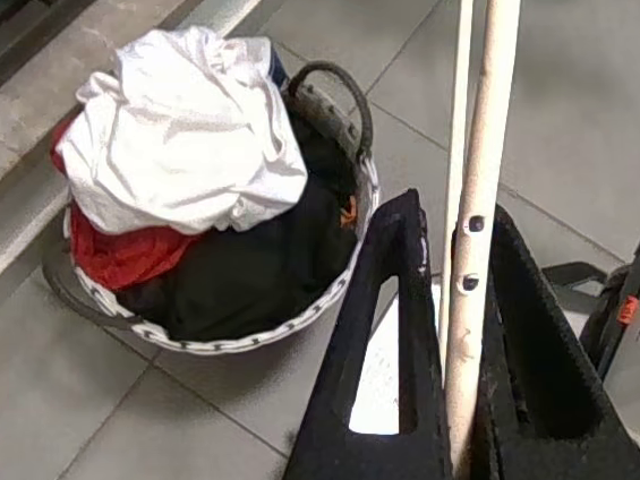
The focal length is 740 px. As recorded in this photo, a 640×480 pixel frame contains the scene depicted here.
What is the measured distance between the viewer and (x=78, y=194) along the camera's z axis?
2.612ft

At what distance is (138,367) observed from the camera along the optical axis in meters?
1.141

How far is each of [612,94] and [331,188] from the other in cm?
75.2

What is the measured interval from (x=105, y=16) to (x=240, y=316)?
18.95 inches

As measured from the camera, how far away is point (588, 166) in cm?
133.4

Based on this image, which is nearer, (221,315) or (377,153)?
(221,315)

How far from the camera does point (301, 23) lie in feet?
4.582

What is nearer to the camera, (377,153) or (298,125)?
(298,125)

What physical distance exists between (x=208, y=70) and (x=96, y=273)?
0.868ft

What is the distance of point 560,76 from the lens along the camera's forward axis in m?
1.403

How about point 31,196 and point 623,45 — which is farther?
point 623,45

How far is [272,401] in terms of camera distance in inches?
44.63

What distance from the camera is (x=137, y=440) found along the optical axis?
1.101 metres

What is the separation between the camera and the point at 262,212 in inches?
34.16

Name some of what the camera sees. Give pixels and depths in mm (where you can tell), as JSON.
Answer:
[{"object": "laundry basket", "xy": [235, 339], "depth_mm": 854}, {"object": "crumpled white garment", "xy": [179, 135], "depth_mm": 799}, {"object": "hanger wire", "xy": [491, 90]}]

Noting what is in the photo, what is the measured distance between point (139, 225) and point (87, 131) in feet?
0.366

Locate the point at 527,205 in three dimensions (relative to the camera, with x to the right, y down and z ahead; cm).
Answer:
(37.1, -6.2, 129.6)

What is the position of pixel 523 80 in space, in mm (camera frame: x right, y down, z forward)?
(392, -306, 1393)
